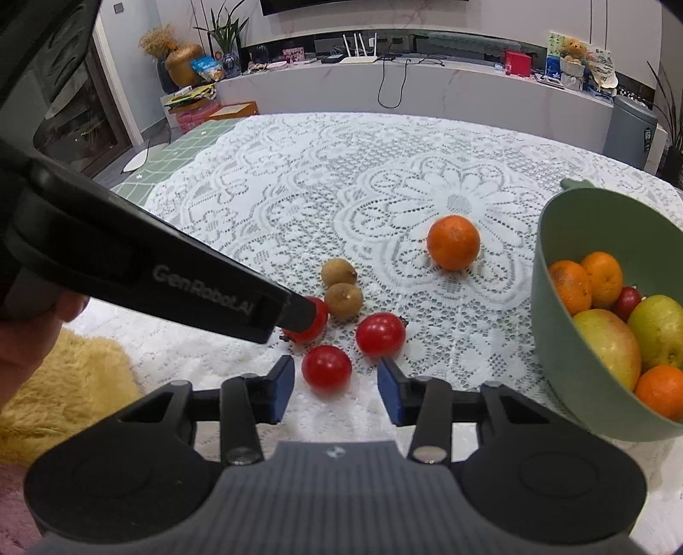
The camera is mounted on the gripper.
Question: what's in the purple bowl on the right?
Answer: The bowl is green, not purple, and it holds several orange, yellow-green and red fruits.

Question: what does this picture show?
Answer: A black gripper is reaching toward small red and brown fruits on a white lace tablecloth, with an orange and a green bowl of fruit nearby.

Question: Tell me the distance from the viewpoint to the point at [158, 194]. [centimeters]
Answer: 42.8 centimeters

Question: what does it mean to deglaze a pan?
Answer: Loosening the browned bits with liquid

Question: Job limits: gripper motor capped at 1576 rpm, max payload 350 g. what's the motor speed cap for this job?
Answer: The gripper motor is capped at 1576 rpm.

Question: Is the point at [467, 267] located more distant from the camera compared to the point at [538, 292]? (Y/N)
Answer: Y

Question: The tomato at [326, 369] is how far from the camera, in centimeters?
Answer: 18.7 centimeters

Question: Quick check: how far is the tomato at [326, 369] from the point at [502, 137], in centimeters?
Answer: 45.6 centimeters

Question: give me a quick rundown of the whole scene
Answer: A gripper is over a table covered in white lace, with small red and brown round fruits and an orange fruit in front of it. A green bowl of fruit sits on the right, and a black arm labelled GenRobot.AI comes in from the left with a hand behind it. In the back there's a long, low white counter with plants and assorted items on it.

